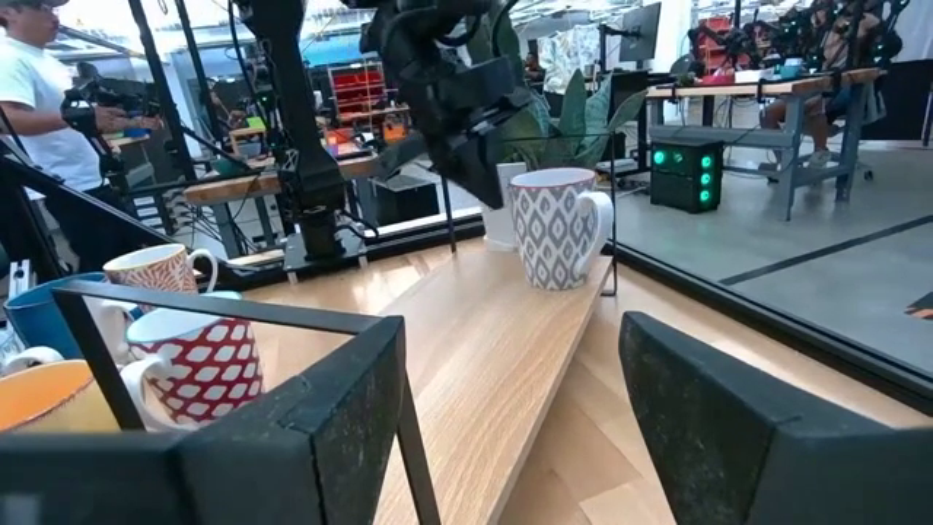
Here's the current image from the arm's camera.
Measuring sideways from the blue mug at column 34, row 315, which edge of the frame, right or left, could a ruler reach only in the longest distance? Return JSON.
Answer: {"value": "right"}
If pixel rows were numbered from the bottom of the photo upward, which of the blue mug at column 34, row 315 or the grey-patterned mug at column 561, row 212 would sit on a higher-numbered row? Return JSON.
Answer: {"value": "the grey-patterned mug"}
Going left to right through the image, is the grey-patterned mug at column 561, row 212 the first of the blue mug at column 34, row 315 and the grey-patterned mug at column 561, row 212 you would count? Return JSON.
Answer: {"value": "no"}
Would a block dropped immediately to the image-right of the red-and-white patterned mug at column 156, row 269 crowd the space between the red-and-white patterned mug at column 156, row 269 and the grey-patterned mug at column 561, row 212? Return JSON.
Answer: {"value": "yes"}
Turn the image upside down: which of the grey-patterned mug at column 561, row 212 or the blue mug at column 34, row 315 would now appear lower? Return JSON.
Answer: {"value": "the grey-patterned mug"}
